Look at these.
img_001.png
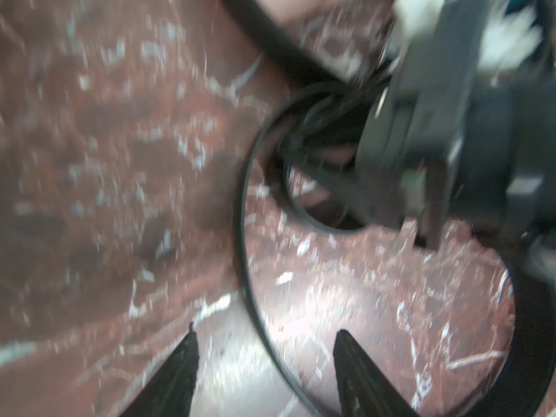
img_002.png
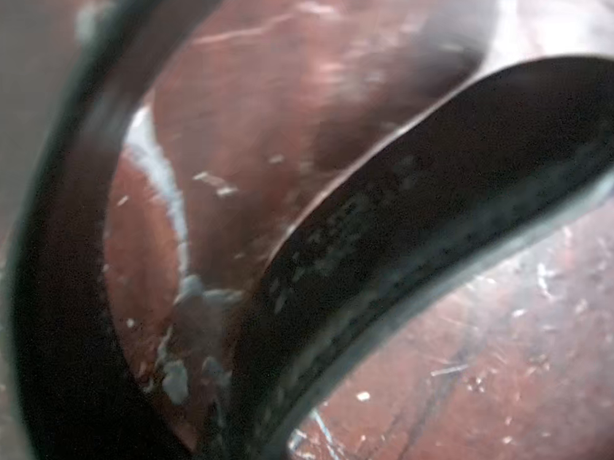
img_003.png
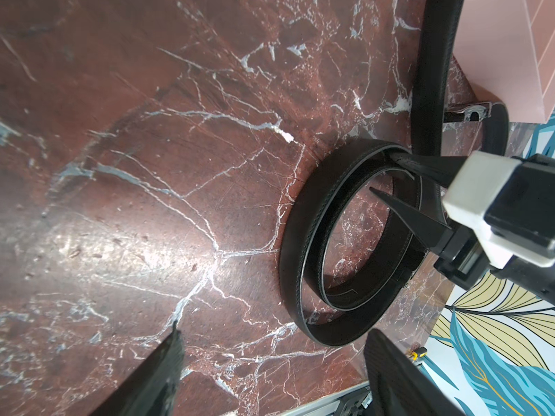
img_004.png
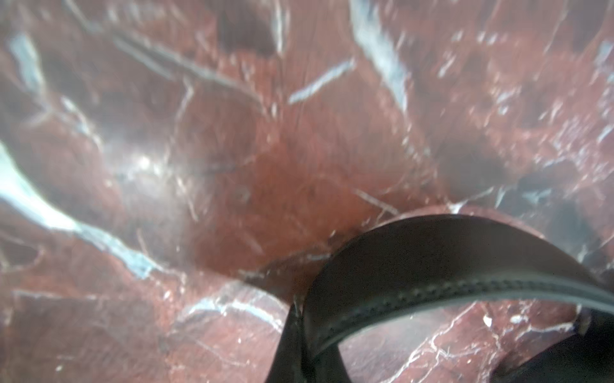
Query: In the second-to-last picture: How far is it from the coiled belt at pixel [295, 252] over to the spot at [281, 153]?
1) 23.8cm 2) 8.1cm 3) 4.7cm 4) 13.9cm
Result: 2
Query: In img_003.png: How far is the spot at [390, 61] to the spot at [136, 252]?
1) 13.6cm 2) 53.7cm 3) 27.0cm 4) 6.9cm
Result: 3
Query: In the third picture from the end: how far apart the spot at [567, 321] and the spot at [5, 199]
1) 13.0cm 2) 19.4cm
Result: 1
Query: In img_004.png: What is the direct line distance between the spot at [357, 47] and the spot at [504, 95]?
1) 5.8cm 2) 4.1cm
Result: 1
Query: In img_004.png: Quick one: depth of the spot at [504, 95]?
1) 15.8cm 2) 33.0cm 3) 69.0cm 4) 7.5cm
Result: 4
